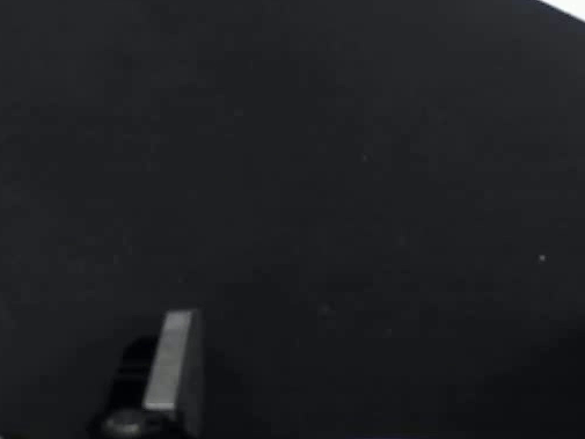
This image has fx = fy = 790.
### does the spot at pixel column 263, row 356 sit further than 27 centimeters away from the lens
No

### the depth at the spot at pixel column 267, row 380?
Roughly 6.3 inches

